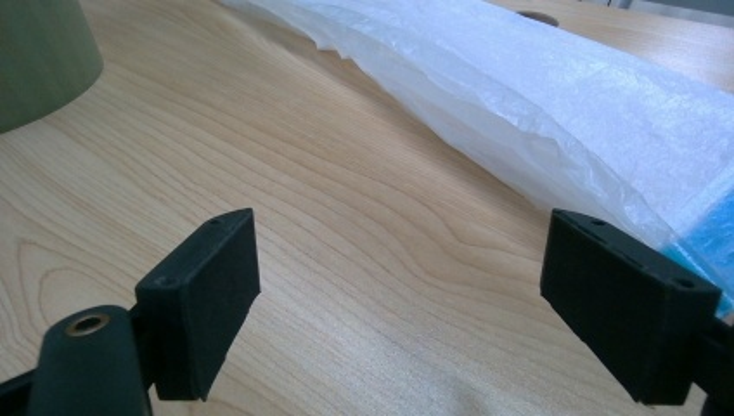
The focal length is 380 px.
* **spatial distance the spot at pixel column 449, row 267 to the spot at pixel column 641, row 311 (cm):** 10.2
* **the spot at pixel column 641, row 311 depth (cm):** 6.9
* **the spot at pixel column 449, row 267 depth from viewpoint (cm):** 16.9
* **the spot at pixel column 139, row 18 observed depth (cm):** 37.7
